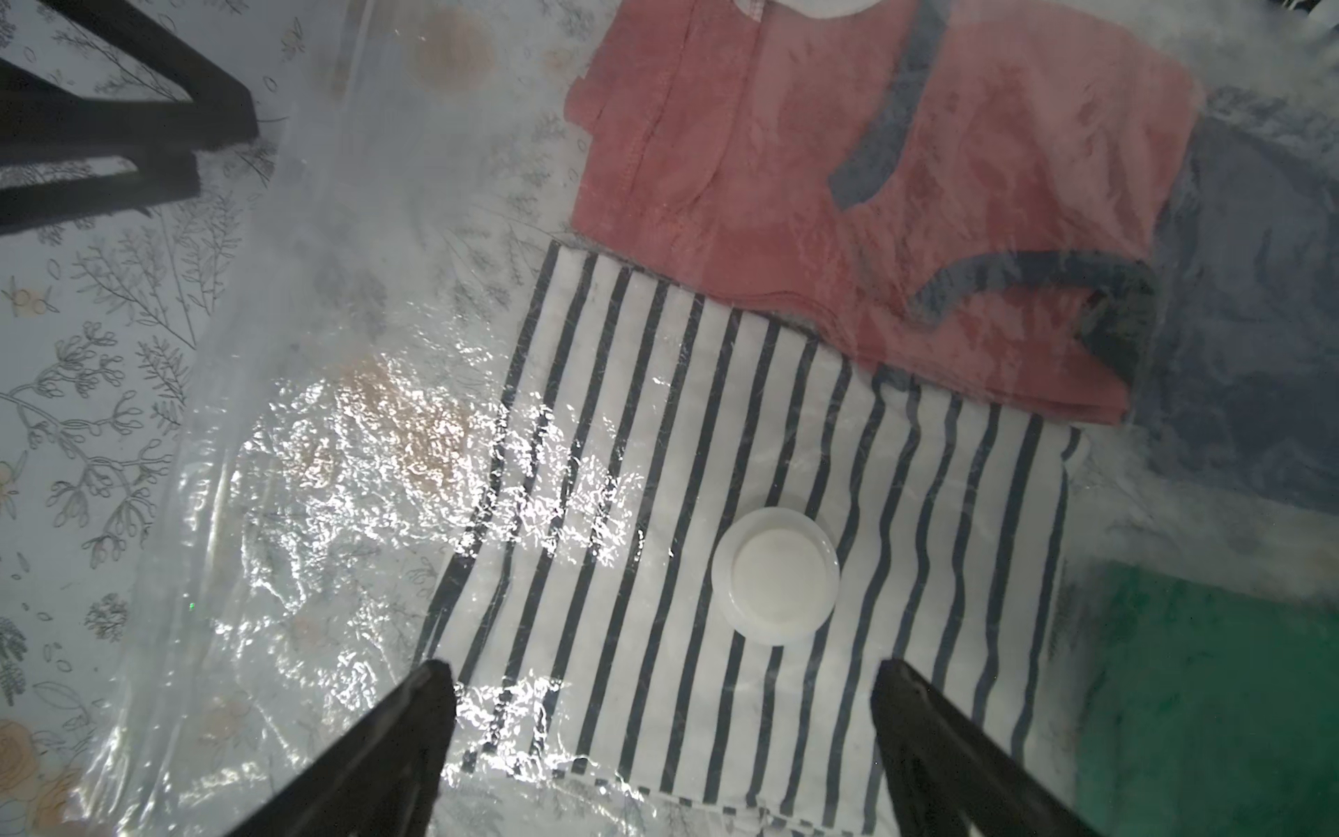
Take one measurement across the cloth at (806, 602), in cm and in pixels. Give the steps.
Real size ≈ 26.8 cm
Edges: (480, 494), (1038, 679)
Apparent size = √((1038 − 480)² + (679 − 494)²) = 588 px
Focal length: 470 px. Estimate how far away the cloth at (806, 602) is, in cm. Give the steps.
Depth = focal length × real size / apparent size = 470 × 26.8 / 588 = 21.4 cm
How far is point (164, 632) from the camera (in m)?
0.20
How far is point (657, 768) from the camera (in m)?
0.20
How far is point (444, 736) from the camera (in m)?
0.09
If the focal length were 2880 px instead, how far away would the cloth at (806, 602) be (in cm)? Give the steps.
Depth = focal length × real size / apparent size = 2880 × 26.8 / 588 = 131.3 cm
